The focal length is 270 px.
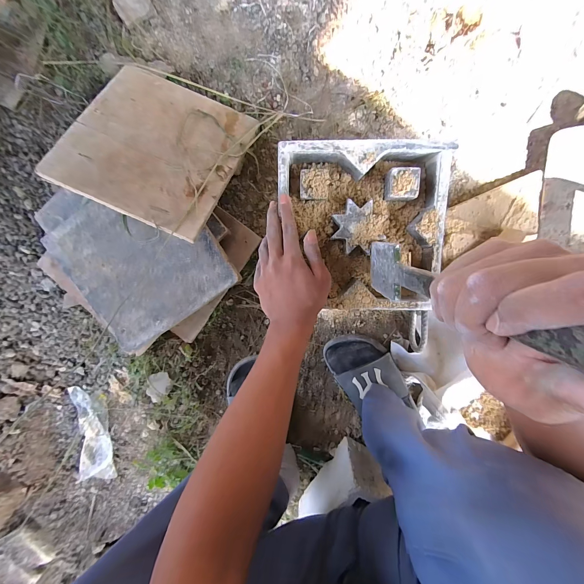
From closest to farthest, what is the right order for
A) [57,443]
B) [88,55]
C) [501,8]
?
[501,8] → [88,55] → [57,443]

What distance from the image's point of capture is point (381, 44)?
452 millimetres

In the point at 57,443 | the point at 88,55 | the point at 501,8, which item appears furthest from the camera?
the point at 57,443

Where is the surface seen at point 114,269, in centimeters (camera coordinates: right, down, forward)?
(-30.6, -3.9, 46.3)

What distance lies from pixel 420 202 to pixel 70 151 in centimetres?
52.4

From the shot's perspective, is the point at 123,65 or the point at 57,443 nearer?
the point at 123,65

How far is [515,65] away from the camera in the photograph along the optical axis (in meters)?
0.44

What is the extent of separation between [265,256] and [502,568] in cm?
33.7

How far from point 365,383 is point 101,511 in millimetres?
663

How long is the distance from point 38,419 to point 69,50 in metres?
0.73

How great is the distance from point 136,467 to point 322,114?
2.674ft

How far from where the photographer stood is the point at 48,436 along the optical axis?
609 mm

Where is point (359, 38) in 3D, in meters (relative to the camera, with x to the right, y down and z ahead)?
(0.114, -0.427, 0.452)

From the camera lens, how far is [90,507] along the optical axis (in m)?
0.61

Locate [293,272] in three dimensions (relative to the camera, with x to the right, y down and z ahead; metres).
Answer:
(0.002, -0.024, 0.346)

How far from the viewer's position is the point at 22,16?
0.45 meters

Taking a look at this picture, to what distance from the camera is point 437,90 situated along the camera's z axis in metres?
0.46

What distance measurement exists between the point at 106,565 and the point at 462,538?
0.31 metres

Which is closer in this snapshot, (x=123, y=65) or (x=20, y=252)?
(x=123, y=65)

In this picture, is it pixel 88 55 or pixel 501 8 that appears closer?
pixel 501 8

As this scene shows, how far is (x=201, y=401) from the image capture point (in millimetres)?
558

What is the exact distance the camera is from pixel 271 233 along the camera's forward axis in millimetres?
365

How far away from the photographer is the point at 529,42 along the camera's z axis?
43.2 centimetres
